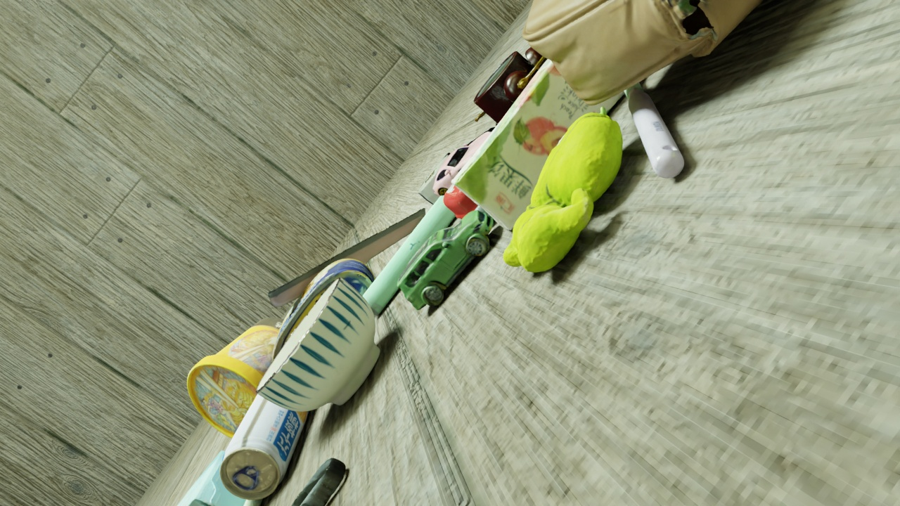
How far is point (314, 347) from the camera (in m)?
0.511
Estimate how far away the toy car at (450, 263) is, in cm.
48.7
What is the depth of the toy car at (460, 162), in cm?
76.7
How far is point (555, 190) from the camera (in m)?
0.326
